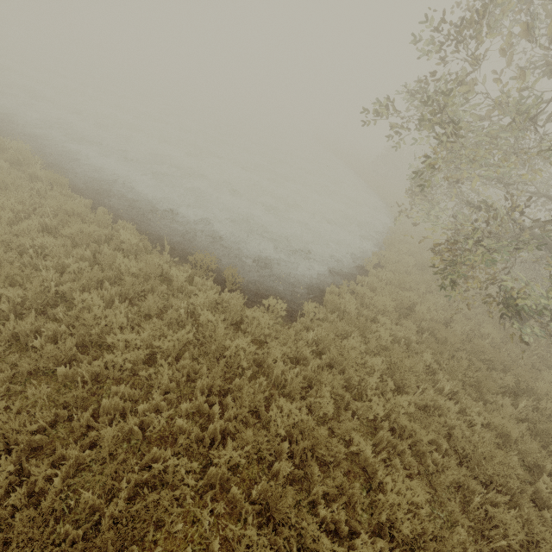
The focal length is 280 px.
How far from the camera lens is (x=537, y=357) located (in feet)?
28.6

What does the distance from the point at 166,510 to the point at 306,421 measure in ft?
7.13

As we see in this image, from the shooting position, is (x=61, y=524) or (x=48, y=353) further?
(x=48, y=353)

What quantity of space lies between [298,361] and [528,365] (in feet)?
22.3

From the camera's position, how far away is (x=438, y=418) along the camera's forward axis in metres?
5.16

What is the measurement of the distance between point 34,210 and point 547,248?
15.0m

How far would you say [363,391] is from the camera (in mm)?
5297

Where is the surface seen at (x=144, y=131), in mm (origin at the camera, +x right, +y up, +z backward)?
(-8705, 9561, -18266)

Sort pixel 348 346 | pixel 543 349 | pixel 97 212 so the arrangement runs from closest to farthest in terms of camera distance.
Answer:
pixel 348 346 → pixel 97 212 → pixel 543 349

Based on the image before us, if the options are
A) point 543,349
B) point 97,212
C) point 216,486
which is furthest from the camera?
point 543,349

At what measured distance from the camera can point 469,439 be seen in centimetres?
520

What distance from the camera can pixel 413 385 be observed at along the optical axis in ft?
18.9

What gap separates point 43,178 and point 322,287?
8.92 m

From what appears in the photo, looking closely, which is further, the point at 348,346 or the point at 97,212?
the point at 97,212

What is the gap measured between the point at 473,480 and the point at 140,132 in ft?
71.6

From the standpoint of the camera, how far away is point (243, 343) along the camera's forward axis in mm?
4840

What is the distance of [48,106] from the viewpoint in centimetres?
1569

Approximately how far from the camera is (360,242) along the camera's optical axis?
43.2ft

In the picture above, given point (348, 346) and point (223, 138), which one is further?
point (223, 138)

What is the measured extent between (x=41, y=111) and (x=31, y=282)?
49.0 feet

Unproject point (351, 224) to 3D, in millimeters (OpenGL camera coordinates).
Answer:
(4206, 2860, -15383)

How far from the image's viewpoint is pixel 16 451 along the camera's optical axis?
10.9ft

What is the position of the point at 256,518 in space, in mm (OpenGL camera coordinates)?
(-247, -3093, -3516)
